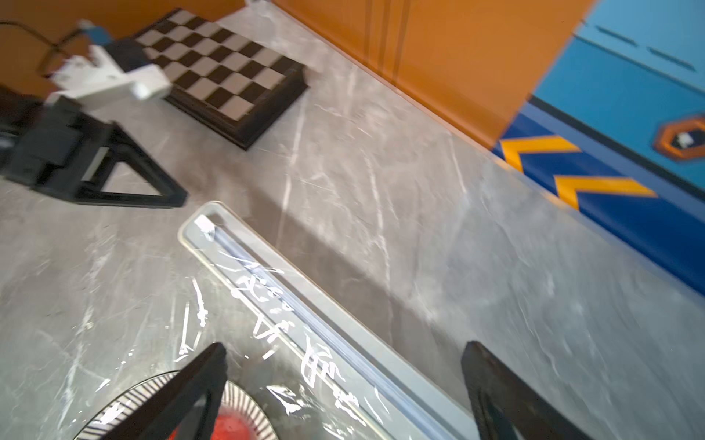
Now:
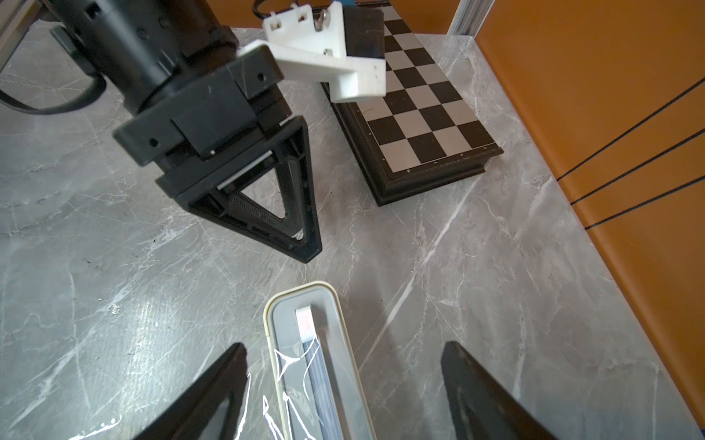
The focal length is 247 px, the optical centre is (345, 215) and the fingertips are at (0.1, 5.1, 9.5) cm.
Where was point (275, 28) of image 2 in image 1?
[65, 79]
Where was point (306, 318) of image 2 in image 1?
[204, 222]
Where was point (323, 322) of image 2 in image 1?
[220, 220]
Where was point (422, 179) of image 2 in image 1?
[262, 114]
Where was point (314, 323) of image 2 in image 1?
[212, 222]
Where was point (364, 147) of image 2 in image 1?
[211, 118]
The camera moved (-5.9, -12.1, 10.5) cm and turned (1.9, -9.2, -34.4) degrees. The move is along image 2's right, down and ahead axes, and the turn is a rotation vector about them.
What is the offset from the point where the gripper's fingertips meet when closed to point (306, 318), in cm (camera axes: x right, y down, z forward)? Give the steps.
Match in image 1: (204, 222)
Lens distortion: small
Without the rotation = (204, 222) rotated by (-1.9, 9.2, 34.4) degrees = (267, 165)
Shift in y = 165 − 318 = -153 px
Pixels from centre = 165 − 215 = -50 px
Depth = (focal length × move down − pixels from centre × move ahead) / shift = (247 × (-12.1) − (-50) × 10.5) / (-153) = (-2988.7 − (-525)) / (-153) = -2463.7 / (-153) = 16.1 cm
Right of the camera ≈ -2.5 cm
Down from the camera ≈ 6.3 cm
Offset = (right, down, depth) − fingertips = (-2.5, 6.3, 16.1) − (0.1, 5.1, 9.5) = (-2.6, 1.2, 6.6) cm
Between the fingers? no
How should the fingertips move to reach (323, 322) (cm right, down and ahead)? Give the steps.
Match in image 1: (220, 220)
Lens distortion: small
Without the rotation = (220, 220) rotated by (-1.9, 9.2, 34.4) degrees = (280, 171)
Shift in y = 171 − 322 = -151 px
Pixels from centre = 171 − 215 = -44 px
Depth = (focal length × move down − pixels from centre × move ahead) / shift = (247 × (-12.1) − (-44) × 10.5) / (-151) = (-2988.7 − (-462)) / (-151) = -2526.7 / (-151) = 16.7 cm
Right of the camera ≈ -1.5 cm
Down from the camera ≈ 6.8 cm
Offset = (right, down, depth) − fingertips = (-1.5, 6.8, 16.7) − (0.1, 5.1, 9.5) = (-1.6, 1.7, 7.2) cm
Between the fingers? no
